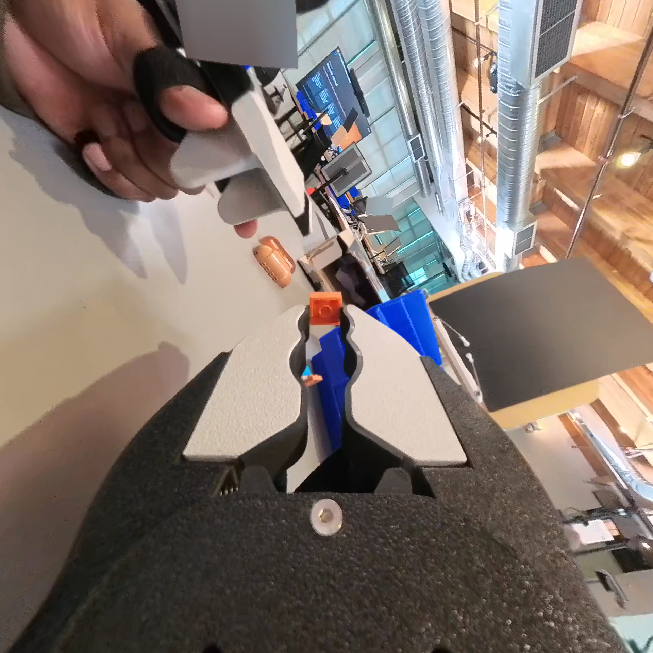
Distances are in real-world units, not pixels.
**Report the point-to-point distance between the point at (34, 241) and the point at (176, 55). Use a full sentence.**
The distance from the point at (34, 241) to the point at (176, 55) is 11.2 centimetres.

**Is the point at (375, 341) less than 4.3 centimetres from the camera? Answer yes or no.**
No.

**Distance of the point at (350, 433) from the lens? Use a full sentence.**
The point at (350, 433) has a depth from the camera of 7.2 centimetres.

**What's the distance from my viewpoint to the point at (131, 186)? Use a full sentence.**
From the viewpoint of this photo, the point at (131, 186) is 17.8 centimetres away.

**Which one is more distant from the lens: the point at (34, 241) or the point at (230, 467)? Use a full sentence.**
Between the point at (34, 241) and the point at (230, 467), the object deeper in the scene is the point at (34, 241).

